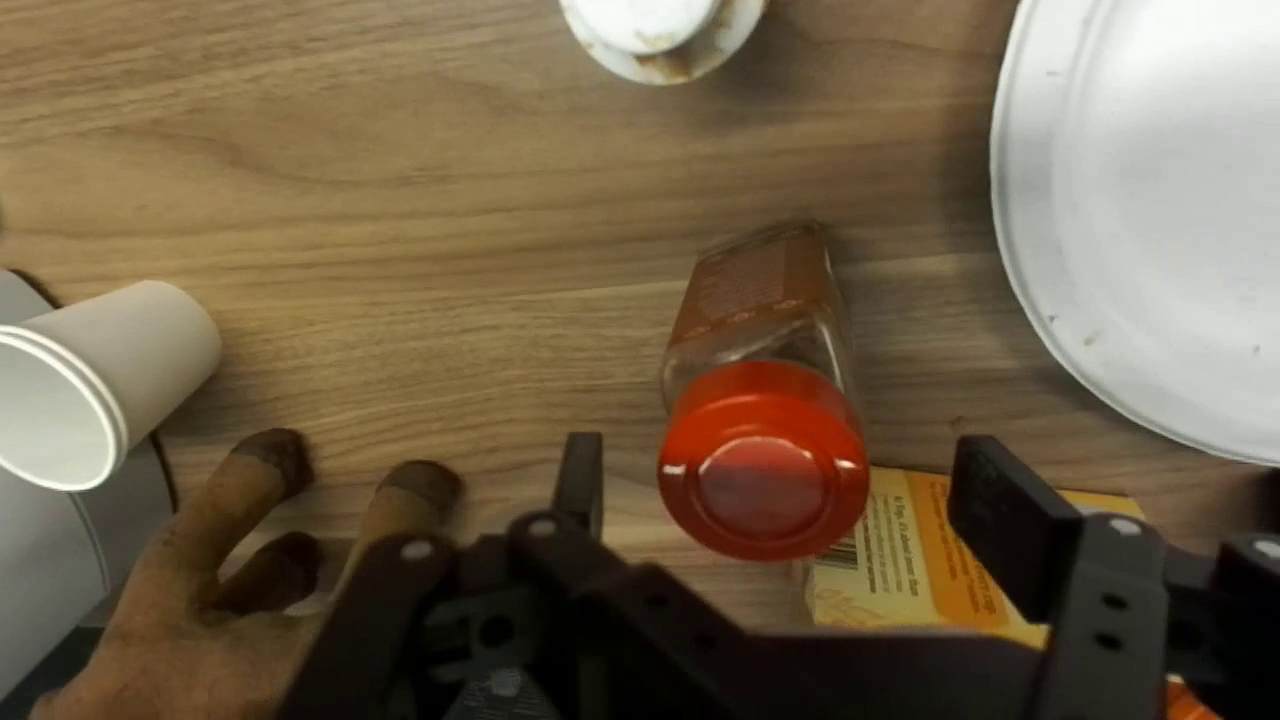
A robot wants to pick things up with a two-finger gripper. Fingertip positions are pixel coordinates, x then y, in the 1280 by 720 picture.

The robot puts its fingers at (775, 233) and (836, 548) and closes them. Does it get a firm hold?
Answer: Yes

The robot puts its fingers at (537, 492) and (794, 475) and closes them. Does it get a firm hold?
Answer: No

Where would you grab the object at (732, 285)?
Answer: [[619, 397], [913, 427]]

